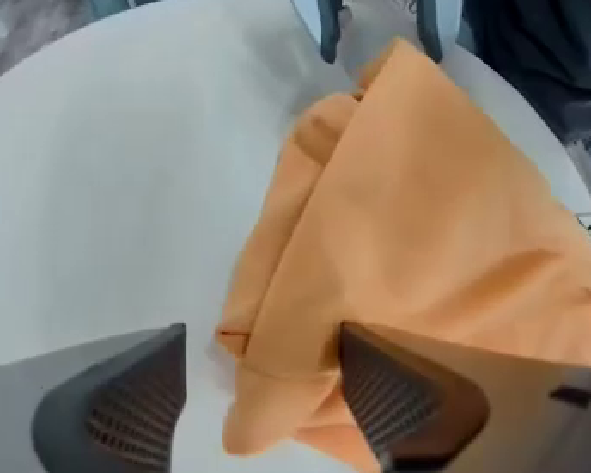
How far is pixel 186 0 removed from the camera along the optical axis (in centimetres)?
17.2

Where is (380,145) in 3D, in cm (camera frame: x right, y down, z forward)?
(4.5, -4.6, 12.6)

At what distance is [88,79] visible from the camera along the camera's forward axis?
0.138 meters

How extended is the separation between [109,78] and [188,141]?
90 millimetres

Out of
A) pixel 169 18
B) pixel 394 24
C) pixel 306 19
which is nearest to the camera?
pixel 306 19

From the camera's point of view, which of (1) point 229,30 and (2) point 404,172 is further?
(1) point 229,30

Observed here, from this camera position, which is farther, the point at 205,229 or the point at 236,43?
the point at 236,43

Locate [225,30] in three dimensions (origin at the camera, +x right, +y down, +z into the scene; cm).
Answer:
(-5.8, -18.0, 17.8)

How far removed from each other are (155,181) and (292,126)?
0.102m

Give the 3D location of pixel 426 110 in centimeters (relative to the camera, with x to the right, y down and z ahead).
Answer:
(7.4, -6.6, 12.6)

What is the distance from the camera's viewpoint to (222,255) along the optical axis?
5.79 inches

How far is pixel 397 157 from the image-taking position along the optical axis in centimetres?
12.8

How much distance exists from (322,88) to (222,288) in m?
0.169

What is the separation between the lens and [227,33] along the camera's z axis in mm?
177

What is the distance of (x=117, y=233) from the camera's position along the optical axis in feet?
0.433

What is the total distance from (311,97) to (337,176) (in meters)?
0.101

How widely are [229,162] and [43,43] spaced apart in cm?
169.8

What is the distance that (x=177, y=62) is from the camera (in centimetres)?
16.0

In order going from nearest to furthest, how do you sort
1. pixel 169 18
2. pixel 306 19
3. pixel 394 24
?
1. pixel 306 19
2. pixel 169 18
3. pixel 394 24

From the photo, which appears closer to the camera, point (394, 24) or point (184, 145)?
point (184, 145)

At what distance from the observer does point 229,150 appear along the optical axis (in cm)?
15.9

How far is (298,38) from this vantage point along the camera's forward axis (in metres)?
0.195

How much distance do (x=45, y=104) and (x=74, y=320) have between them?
6.34 inches
